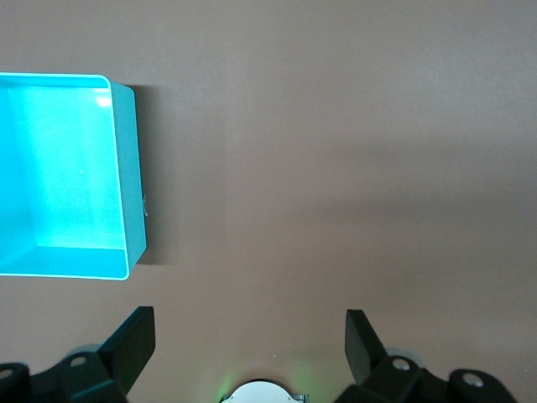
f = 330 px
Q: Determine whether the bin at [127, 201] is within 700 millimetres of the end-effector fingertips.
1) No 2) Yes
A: 2)
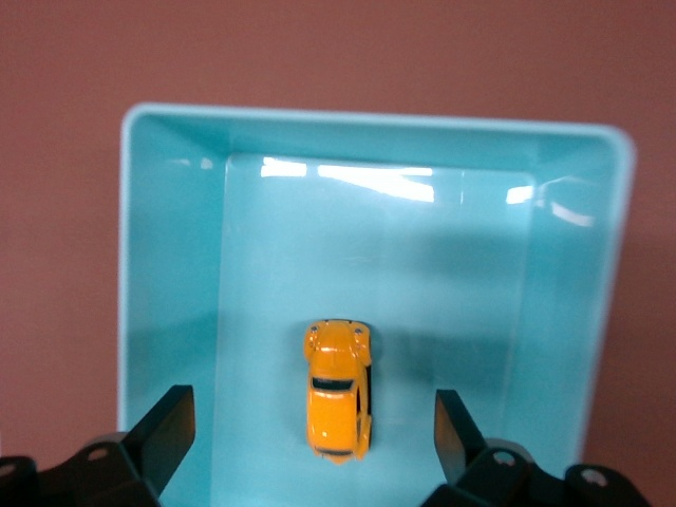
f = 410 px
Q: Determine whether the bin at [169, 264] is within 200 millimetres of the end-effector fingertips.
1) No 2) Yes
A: 2)
